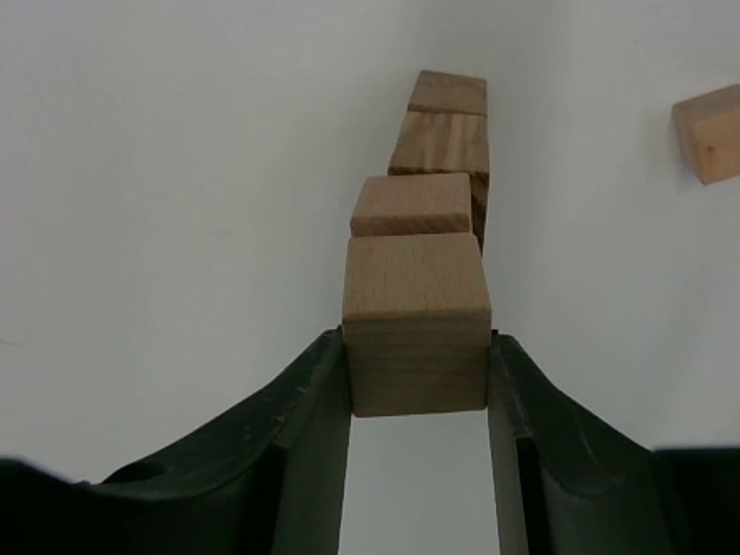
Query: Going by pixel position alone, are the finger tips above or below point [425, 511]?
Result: above
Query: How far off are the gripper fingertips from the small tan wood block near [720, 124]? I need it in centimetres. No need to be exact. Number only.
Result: 18
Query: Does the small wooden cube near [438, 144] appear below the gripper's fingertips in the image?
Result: no
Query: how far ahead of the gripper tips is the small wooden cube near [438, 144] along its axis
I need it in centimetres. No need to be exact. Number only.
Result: 8
